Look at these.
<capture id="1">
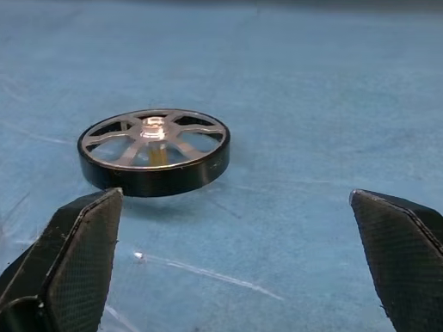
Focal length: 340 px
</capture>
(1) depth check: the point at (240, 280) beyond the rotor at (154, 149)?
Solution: nope
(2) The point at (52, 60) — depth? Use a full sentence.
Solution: The depth of the point at (52, 60) is 12.7 inches.
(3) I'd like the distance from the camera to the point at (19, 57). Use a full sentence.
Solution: In camera coordinates, the point at (19, 57) has a depth of 13.0 inches.
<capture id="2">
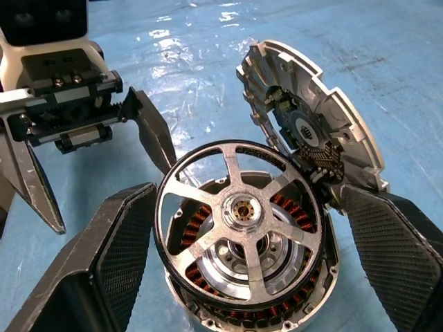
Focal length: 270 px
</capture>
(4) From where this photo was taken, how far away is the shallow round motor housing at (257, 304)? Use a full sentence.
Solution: Seen from the camera, the shallow round motor housing at (257, 304) lies at a depth of 3.9 inches.
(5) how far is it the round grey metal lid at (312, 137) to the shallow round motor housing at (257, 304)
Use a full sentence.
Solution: Between the round grey metal lid at (312, 137) and the shallow round motor housing at (257, 304), the distance is 2.6 inches.
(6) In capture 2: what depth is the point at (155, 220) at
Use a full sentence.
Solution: The camera is separated from the point at (155, 220) by 4.2 inches.
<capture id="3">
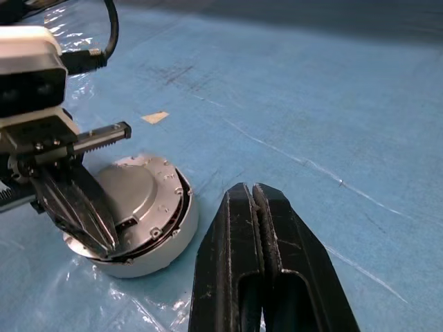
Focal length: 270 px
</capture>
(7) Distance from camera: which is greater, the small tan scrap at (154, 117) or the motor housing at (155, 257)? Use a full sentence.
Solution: Between the small tan scrap at (154, 117) and the motor housing at (155, 257), the one lying at greater depth is the small tan scrap.
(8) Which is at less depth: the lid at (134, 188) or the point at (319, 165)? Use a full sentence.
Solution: For the lid at (134, 188) versus the point at (319, 165), closer to the camera is the lid at (134, 188).
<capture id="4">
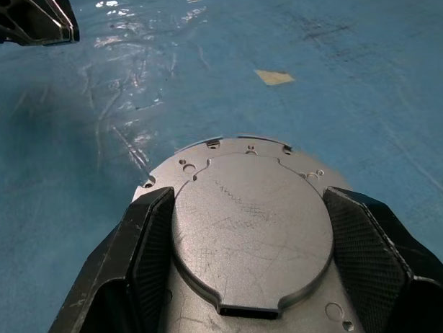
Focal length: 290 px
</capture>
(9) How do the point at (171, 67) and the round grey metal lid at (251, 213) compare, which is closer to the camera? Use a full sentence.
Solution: Between the round grey metal lid at (251, 213) and the point at (171, 67), the nearer to the camera turns out to be the round grey metal lid at (251, 213).
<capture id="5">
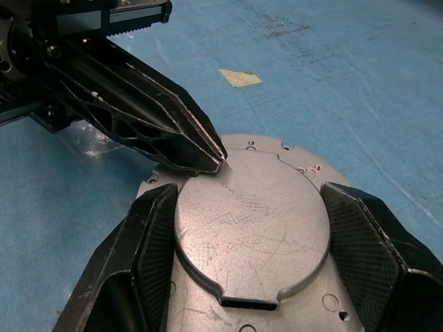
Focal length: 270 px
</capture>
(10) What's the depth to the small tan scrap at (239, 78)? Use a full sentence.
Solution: The estimated depth of the small tan scrap at (239, 78) from the camera is 9.0 inches.
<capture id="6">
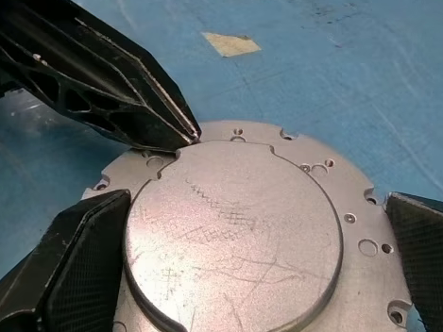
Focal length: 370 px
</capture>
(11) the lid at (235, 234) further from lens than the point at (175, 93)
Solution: nope
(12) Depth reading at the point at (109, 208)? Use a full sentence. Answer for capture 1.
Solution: The distance between the lens and the point at (109, 208) is 3.4 inches.
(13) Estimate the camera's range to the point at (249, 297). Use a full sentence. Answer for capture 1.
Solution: The point at (249, 297) sits 5.7 inches from the camera.
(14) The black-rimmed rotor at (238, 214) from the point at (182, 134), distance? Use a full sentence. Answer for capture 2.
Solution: The point at (182, 134) lies at a distance from the black-rimmed rotor at (238, 214) of about 6.2 inches.
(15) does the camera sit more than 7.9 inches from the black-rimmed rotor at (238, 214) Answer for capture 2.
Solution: nope
